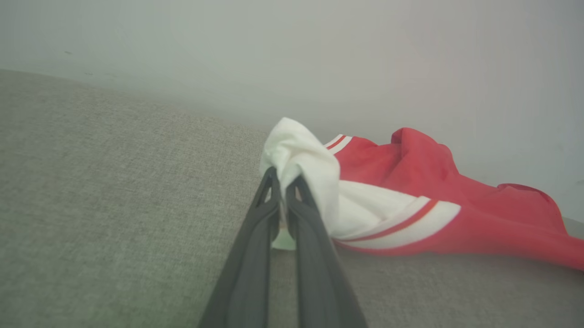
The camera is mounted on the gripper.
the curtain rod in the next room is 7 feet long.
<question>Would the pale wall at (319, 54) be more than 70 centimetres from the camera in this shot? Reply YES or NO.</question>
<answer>NO</answer>
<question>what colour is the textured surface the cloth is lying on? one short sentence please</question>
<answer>the surface is grey.</answer>
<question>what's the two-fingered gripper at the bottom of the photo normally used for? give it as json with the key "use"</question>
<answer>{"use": "grasping and moving objects"}</answer>
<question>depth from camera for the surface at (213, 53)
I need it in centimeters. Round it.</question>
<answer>approx. 35 centimetres</answer>
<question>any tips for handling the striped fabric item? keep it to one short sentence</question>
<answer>hold it firmly but lift it slowly so the loose fabric doesn't snag or bunch up.</answer>
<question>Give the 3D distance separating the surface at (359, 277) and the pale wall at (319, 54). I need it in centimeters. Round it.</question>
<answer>approx. 30 centimetres</answer>
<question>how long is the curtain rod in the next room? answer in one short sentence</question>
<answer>the curtain rod is 7 feet long.</answer>
